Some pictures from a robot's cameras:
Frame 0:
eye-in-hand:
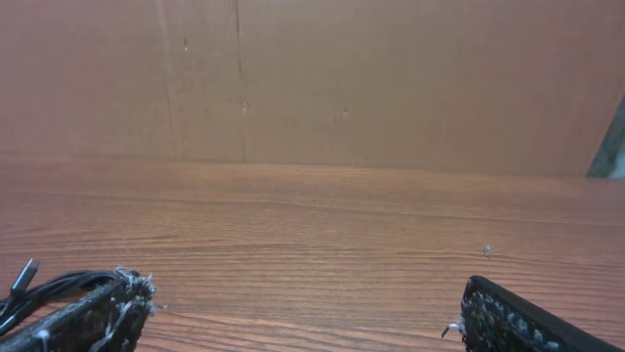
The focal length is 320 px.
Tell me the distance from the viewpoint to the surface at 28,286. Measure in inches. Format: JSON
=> {"value_in": 13.3}
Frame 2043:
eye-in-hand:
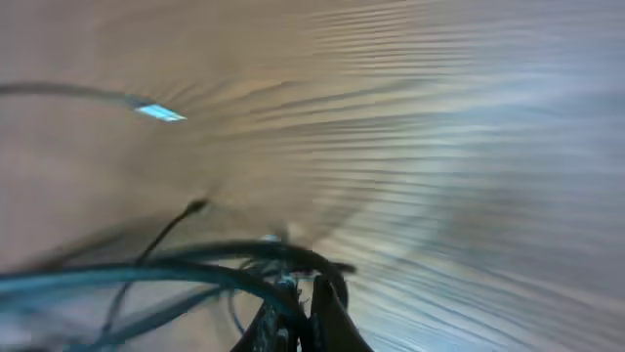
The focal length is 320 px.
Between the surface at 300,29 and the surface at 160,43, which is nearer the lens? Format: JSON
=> {"value": "surface at 300,29"}
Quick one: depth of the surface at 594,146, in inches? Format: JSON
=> {"value_in": 6.9}
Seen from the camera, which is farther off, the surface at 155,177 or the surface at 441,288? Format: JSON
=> {"value": "surface at 155,177"}
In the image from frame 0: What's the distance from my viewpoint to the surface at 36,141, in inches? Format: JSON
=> {"value_in": 26.7}
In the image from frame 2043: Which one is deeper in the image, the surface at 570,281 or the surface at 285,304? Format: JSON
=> {"value": "surface at 570,281"}
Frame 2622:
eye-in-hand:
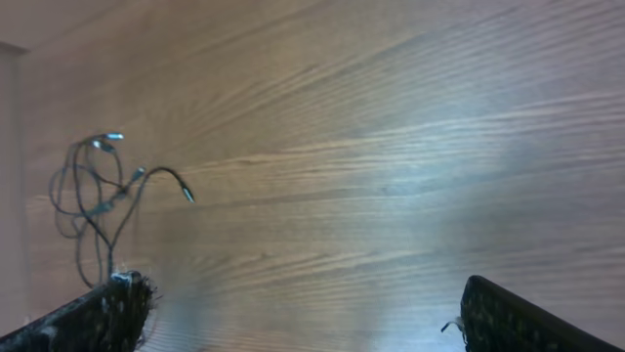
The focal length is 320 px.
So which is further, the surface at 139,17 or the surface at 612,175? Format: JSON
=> {"value": "surface at 139,17"}
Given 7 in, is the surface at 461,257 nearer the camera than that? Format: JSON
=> {"value": false}
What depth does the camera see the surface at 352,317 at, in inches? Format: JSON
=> {"value_in": 17.8}
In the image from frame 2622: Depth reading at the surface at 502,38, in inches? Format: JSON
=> {"value_in": 14.9}
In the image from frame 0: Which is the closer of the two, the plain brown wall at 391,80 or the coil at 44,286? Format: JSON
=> {"value": "coil"}
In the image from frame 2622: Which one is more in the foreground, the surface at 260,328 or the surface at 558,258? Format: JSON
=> {"value": "surface at 558,258"}
